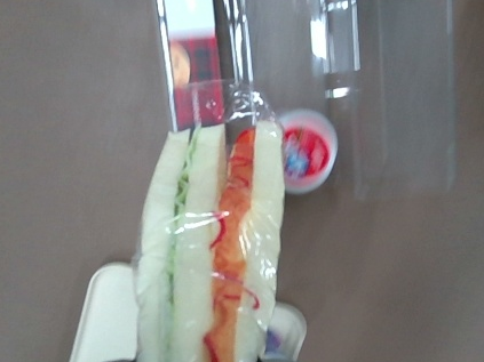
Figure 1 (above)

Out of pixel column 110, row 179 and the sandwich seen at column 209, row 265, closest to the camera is the sandwich seen at column 209, row 265.
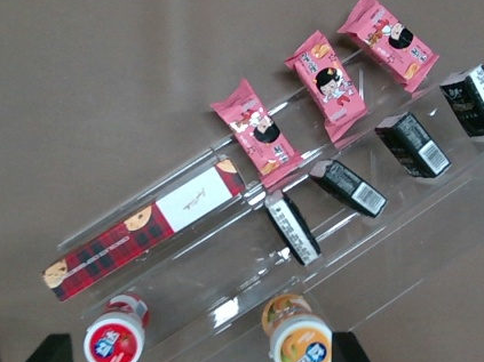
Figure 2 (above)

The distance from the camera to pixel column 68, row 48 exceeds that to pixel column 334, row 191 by 10.0 centimeters.
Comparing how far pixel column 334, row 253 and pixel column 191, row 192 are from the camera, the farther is pixel column 334, row 253.
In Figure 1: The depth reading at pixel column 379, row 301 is 54.4 centimeters.
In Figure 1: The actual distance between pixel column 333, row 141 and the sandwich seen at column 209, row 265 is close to 22.2 centimeters.
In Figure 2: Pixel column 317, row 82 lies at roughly 52.7 centimeters from the camera.
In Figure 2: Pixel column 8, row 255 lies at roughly 56.5 centimeters from the camera.
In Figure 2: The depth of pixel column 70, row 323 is 57.6 centimeters.
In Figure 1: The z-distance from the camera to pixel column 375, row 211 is 52.1 centimeters.
